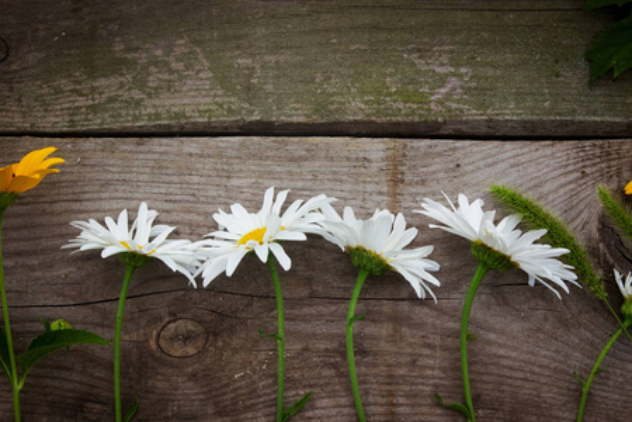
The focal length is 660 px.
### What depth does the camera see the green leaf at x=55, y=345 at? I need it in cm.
26.4 centimeters

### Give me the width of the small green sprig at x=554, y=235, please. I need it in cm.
1.1 centimeters

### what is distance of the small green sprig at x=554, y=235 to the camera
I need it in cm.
28.4 centimeters

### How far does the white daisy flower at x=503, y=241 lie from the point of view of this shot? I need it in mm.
266 millimeters

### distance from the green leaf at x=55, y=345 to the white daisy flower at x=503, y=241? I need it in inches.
7.3 inches

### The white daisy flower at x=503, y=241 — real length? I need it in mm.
72 millimeters

